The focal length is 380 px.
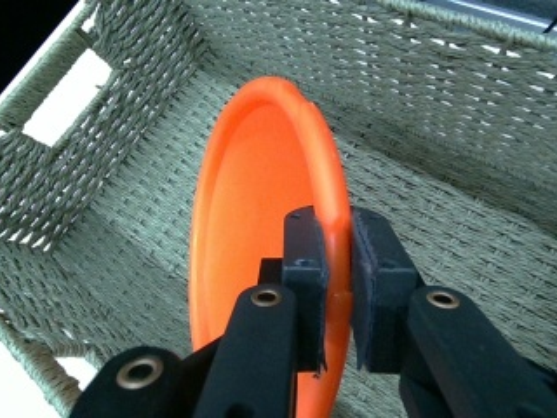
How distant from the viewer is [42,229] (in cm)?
33.2

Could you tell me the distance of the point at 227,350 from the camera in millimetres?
57

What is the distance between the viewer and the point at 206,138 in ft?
1.139

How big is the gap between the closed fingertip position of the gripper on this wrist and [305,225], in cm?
2.1

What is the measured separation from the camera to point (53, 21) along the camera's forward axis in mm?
516

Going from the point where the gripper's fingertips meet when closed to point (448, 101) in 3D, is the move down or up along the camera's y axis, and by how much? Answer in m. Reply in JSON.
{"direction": "up", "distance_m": 0.074}

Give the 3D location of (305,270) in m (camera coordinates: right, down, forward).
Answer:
(0.005, 0.012, 0.075)

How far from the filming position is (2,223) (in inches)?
11.91

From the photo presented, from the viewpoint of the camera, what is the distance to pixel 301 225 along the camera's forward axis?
0.092m

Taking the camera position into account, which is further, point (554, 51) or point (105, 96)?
point (105, 96)

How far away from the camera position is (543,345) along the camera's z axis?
21.9 cm

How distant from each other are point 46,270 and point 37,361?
0.469 feet

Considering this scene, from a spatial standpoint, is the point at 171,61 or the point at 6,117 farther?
the point at 171,61

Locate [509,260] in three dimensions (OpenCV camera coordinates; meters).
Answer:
(0.151, 0.034, 0.240)

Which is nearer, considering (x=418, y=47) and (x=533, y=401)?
(x=533, y=401)

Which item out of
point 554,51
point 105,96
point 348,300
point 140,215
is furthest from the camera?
point 140,215

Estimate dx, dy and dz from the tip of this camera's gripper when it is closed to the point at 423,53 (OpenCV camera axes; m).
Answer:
(0.069, -0.095, 0.099)

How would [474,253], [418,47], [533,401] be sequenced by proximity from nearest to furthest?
[533,401] → [418,47] → [474,253]

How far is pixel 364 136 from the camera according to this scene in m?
0.300

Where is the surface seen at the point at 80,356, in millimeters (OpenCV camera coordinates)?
(-116, 87, 227)

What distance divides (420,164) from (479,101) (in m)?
0.071

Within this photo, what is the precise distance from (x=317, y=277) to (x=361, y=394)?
0.660 feet

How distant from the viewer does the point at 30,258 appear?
1.034 ft

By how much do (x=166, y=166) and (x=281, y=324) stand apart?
1.020ft

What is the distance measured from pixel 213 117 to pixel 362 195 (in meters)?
0.159

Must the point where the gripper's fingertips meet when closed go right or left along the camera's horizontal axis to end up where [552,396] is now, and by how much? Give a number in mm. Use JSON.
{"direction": "right", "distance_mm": 21}

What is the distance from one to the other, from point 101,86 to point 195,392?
0.311 m
